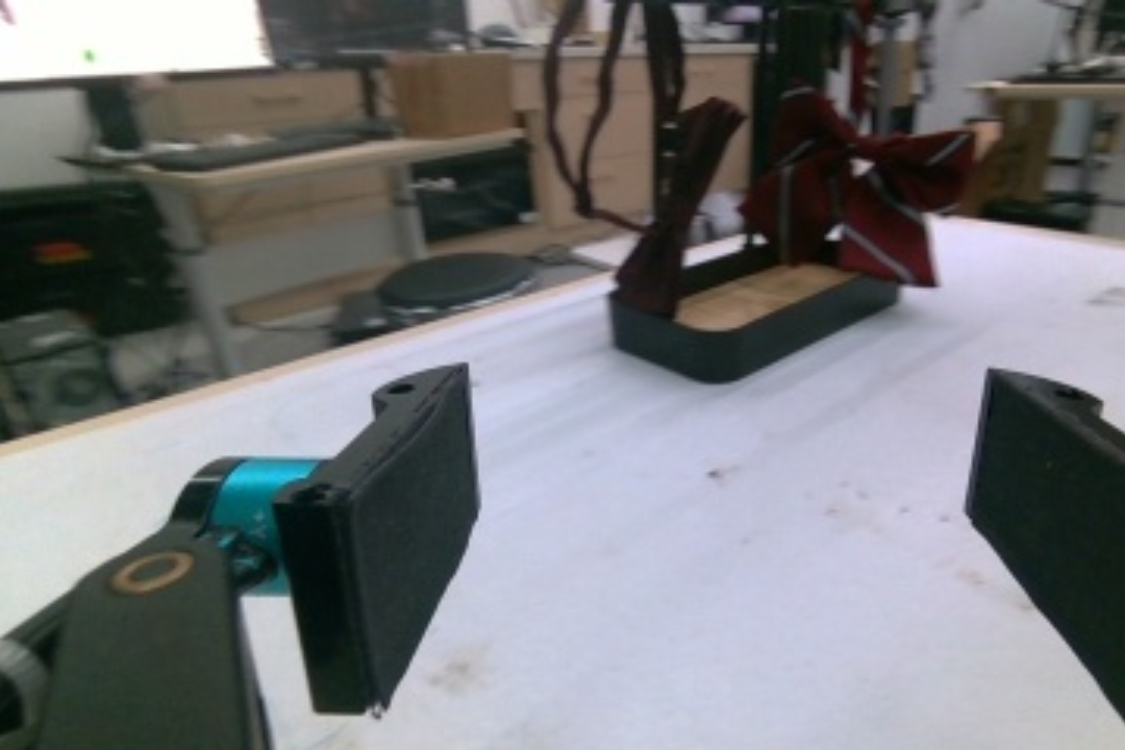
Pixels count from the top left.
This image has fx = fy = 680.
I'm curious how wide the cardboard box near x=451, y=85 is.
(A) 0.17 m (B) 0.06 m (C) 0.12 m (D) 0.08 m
(A)
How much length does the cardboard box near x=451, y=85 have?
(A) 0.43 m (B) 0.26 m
(B)
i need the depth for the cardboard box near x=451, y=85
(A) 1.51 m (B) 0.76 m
(A)
